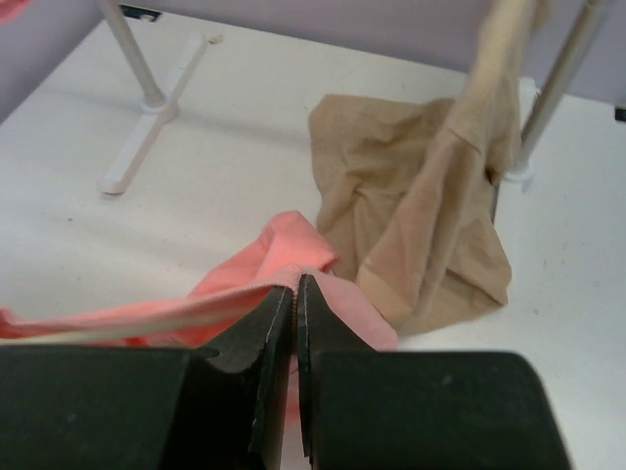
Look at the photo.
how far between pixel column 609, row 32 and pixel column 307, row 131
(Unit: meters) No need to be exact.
0.46 meters.

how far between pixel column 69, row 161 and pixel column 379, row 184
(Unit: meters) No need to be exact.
0.51 meters.

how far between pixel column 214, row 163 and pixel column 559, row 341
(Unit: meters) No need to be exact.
0.54 meters.

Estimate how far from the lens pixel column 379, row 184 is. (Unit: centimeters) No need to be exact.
55 centimeters.

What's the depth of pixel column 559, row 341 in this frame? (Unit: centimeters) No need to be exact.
45 centimeters.

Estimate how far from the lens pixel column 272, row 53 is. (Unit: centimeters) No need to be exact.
72 centimeters.

